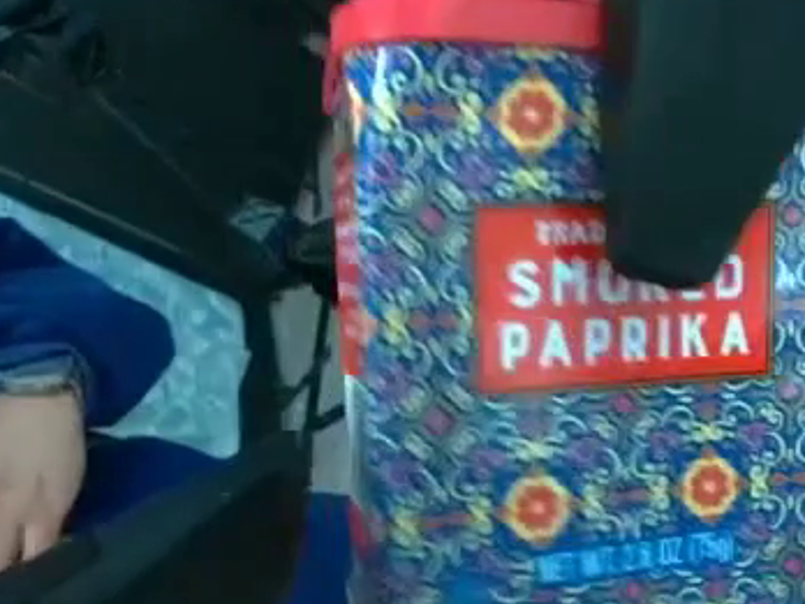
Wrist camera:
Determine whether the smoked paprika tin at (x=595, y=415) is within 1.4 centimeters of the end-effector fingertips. no
